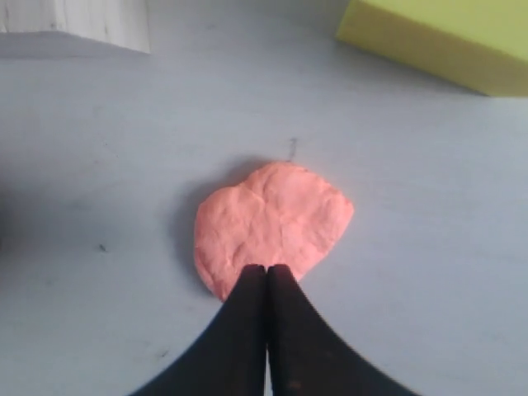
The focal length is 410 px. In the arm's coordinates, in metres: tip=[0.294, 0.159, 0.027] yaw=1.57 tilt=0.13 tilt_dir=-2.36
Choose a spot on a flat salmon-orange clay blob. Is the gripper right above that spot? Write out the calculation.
Flat salmon-orange clay blob: at (277, 219)
Where the gripper would land: (273, 248)
Gap right in the picture ≈ 0.001 m
Gap up in the picture ≈ 0.011 m
Picture right, in the arm's axes = (cos(yaw), sin(yaw)) = (cos(1.57), sin(1.57)) = (0.001, 1.000)
Picture up, in the arm's axes = (-sin(yaw), cos(yaw)) = (-1.000, 0.001)
Move = gap right × picture right + gap up × picture up = 0.001 × (0.001, 1.000) + 0.011 × (-1.000, 0.001) = (-0.011, 0.001) m
Goal = tip + move = (0.294, 0.159) + (-0.011, 0.001) = (0.283, 0.160) m
Length of the move = √((-0.011)² + 0.001²) = 0.011 m
Lined up (within 0.02 m)? 0.011 < 0.02, so yes
